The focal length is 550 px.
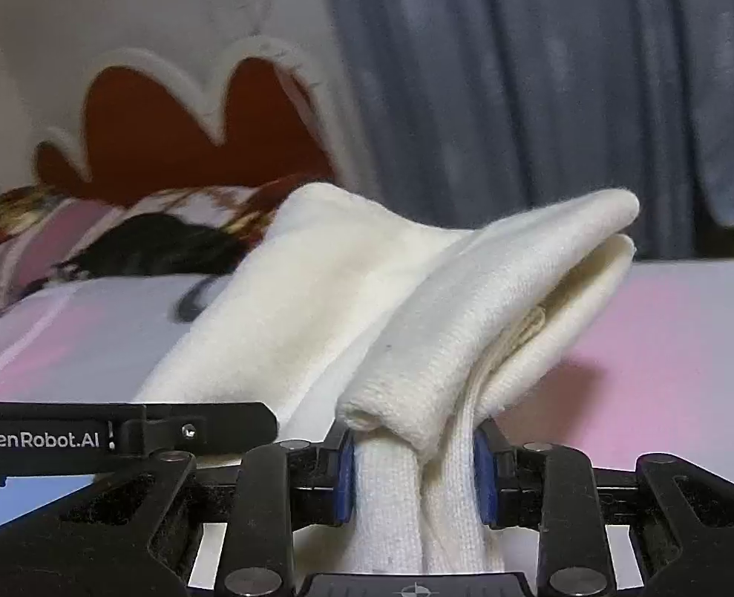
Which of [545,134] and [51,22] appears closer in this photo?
[545,134]

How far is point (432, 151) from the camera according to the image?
1.248m

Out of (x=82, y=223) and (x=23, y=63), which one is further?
(x=23, y=63)

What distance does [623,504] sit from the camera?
3.20 inches

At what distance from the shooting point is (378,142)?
4.302ft

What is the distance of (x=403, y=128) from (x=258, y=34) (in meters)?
0.499

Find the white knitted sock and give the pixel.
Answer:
[453, 287]

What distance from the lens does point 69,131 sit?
1761mm

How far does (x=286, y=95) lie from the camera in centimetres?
136.8

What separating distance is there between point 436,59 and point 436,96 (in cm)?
8.5

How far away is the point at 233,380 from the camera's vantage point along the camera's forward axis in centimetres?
18.8

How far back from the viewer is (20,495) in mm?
389

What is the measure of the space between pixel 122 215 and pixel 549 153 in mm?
1228

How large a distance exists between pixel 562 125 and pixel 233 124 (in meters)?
0.886

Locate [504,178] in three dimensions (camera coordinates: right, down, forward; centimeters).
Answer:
(31.5, -27.7, 122.5)

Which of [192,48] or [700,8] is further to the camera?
[192,48]

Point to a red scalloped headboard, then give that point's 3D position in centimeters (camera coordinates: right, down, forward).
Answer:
(179, 124), at (-57.1, -51.7, 153.5)

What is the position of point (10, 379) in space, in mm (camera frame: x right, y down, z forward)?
(-418, 95, 541)

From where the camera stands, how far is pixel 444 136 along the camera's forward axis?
120.7cm
